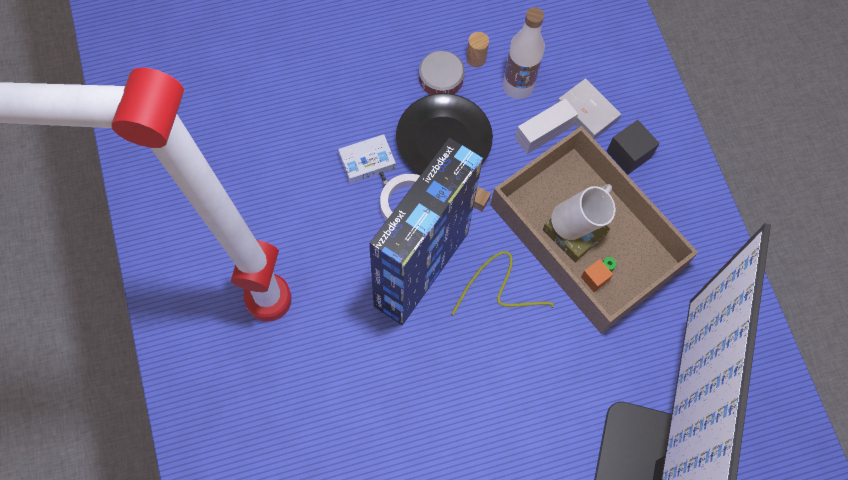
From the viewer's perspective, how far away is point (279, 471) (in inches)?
61.07

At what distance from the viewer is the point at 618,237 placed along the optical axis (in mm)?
1708

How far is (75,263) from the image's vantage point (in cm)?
243.4

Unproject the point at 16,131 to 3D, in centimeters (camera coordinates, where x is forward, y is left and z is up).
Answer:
(256.0, 108.1, 28.8)

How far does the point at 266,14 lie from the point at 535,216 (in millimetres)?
651

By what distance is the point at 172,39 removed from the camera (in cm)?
182.9

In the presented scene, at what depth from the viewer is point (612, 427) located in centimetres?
158.1

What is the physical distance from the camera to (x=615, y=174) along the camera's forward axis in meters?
1.692

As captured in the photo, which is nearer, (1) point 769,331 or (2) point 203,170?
(2) point 203,170

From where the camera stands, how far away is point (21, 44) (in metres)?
2.654

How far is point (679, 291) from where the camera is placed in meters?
1.679

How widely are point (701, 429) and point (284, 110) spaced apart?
0.936 meters

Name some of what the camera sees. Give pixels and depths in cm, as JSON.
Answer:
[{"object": "box", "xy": [367, 158], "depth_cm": 172.7}, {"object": "cube", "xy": [481, 199], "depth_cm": 170.0}]

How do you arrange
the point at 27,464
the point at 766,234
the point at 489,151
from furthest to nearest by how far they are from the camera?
the point at 27,464 > the point at 489,151 > the point at 766,234

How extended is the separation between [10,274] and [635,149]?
1.600 metres

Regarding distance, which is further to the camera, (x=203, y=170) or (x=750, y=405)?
(x=750, y=405)

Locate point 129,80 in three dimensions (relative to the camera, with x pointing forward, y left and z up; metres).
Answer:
(1.025, 0.313, 0.169)

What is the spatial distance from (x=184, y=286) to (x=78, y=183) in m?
1.011
